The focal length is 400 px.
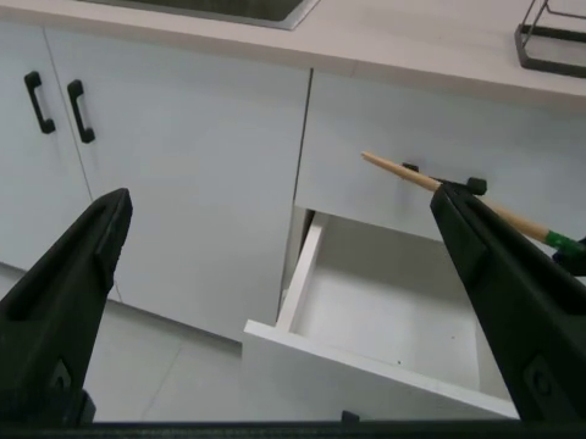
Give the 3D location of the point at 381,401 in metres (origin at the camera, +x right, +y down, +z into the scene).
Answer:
(0.099, 0.206, 0.458)

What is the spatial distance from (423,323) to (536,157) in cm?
33.0

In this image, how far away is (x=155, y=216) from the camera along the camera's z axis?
2.309 ft

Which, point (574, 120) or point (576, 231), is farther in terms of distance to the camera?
point (576, 231)

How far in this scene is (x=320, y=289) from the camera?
28.51 inches

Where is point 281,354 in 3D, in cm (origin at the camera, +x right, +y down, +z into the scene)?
(-1.4, 15.6, 46.0)

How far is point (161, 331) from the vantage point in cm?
96.4

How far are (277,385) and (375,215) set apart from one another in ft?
0.90

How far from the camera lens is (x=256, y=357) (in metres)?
0.48

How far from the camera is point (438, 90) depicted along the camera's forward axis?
47.3cm

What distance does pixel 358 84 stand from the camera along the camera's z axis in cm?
48.8

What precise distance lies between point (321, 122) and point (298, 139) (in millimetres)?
41

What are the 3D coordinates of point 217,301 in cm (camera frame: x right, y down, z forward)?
(-15.6, 17.0, 81.2)

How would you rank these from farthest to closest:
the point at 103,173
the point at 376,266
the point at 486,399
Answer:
1. the point at 376,266
2. the point at 103,173
3. the point at 486,399

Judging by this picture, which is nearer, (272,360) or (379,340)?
(272,360)

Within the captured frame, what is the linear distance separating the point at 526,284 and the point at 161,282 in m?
0.80

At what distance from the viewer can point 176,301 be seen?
0.85m

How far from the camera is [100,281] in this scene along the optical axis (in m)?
0.10

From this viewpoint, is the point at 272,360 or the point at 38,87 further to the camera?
the point at 38,87

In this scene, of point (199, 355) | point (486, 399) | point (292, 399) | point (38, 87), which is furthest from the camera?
point (199, 355)

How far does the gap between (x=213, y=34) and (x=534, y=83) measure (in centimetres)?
36.3

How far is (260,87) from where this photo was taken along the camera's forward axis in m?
0.51

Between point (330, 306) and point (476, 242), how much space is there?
0.61 m
